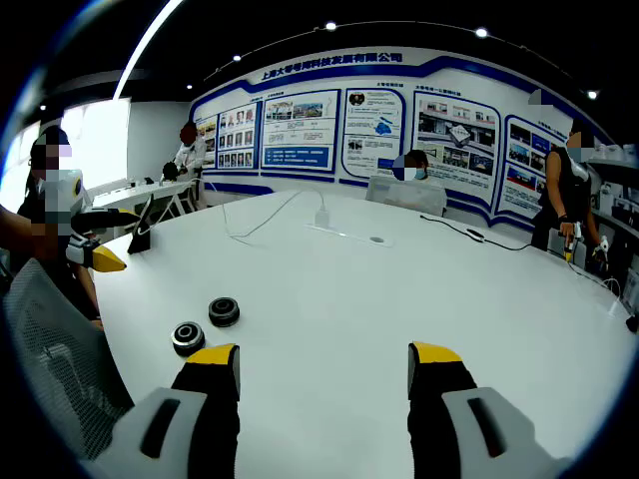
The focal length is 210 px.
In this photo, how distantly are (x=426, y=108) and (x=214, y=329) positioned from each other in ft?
7.714

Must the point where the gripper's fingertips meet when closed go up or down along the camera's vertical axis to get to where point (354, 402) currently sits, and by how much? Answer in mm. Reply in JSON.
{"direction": "down", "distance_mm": 87}

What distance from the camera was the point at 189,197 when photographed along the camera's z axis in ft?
6.143

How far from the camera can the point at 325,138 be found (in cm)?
222.5

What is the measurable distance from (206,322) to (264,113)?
3.035 meters

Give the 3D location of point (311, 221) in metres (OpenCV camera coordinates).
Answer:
(-0.042, -0.087, 0.699)

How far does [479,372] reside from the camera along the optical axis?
0.173m

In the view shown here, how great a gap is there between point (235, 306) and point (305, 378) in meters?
0.131

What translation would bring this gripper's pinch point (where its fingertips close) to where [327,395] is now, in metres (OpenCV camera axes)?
(0.000, 0.082, 0.043)

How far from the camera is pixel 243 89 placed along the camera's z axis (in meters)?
2.427

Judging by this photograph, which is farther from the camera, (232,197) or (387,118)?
(232,197)

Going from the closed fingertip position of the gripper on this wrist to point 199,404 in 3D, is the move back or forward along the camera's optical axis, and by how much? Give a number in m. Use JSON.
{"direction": "back", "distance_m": 0.057}

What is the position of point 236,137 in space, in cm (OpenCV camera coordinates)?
(-136.9, -172.5, 278.2)

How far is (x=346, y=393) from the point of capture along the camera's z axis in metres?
0.171

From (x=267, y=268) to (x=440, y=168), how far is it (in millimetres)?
2064

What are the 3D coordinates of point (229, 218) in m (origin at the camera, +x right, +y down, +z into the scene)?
(-0.331, -0.103, 0.684)

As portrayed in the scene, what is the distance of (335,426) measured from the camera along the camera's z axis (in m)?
0.136

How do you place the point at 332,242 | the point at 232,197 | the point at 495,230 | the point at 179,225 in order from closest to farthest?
the point at 332,242 → the point at 179,225 → the point at 495,230 → the point at 232,197

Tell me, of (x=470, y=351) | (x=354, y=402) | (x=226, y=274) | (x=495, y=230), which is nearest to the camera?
(x=354, y=402)

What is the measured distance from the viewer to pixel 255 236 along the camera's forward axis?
54.6 cm

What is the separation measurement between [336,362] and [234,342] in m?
0.123

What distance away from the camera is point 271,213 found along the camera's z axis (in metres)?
0.767

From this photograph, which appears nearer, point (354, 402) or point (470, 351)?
point (354, 402)

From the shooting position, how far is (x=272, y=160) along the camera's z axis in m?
2.657

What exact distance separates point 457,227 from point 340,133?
1810 mm

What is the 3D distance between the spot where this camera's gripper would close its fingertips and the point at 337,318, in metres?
0.159

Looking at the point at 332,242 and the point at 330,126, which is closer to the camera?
the point at 332,242
